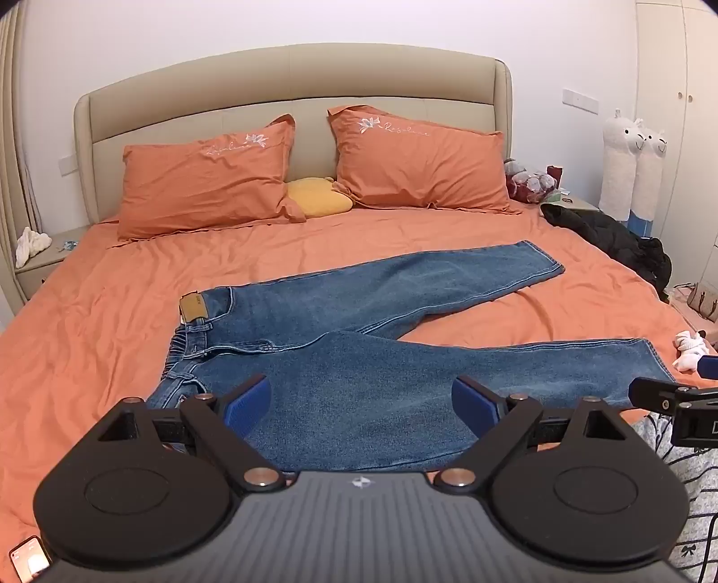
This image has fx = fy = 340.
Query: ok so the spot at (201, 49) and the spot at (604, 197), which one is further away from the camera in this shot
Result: The spot at (604, 197).
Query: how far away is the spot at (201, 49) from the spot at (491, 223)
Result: 1.285 meters.
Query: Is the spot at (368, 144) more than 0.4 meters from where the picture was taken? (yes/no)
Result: Yes.
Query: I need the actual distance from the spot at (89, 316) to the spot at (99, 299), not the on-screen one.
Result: 0.080 meters.
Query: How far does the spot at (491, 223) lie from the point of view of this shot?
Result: 1.005 meters.
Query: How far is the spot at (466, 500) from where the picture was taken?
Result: 0.052 meters.
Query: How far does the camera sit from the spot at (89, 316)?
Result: 0.539 meters.
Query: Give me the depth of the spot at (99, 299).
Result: 0.603 meters.
